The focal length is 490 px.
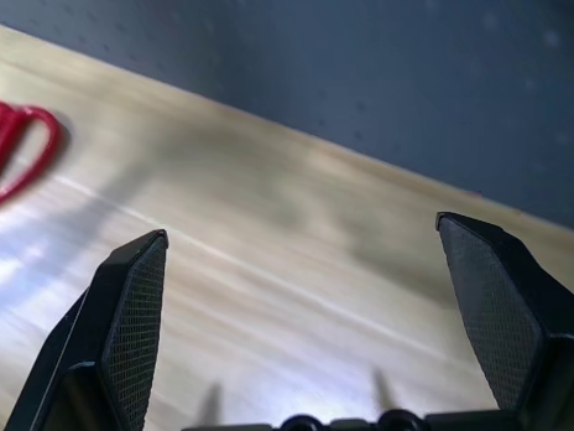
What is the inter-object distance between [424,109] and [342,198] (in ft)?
0.24

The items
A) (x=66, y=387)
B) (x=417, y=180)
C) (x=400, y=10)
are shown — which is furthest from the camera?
(x=417, y=180)

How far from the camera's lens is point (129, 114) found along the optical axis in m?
0.34

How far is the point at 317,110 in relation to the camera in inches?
11.72

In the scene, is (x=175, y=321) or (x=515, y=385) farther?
(x=175, y=321)

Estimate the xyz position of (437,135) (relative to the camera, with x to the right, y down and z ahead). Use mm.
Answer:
(83, -44, 270)

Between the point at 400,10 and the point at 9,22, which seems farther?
the point at 9,22

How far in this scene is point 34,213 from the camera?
0.30m

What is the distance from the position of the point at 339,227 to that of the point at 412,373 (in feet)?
0.29

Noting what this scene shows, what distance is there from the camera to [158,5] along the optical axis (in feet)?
0.94

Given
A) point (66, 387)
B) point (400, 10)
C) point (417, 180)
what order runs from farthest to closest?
point (417, 180)
point (400, 10)
point (66, 387)

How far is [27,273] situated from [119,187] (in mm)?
73

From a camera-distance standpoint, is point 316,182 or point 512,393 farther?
point 316,182

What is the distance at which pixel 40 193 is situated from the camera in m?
0.31

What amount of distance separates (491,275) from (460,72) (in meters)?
0.16

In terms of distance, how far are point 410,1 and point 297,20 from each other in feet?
0.20

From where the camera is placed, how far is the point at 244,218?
0.29m

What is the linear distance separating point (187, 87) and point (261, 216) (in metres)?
0.12

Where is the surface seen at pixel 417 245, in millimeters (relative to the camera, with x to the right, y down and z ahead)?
(75, 17, 280)

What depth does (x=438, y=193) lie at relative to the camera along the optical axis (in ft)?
0.97

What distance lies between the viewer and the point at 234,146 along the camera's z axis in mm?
320

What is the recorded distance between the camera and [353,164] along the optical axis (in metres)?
0.31

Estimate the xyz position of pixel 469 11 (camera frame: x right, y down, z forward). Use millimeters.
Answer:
(77, -86, 206)
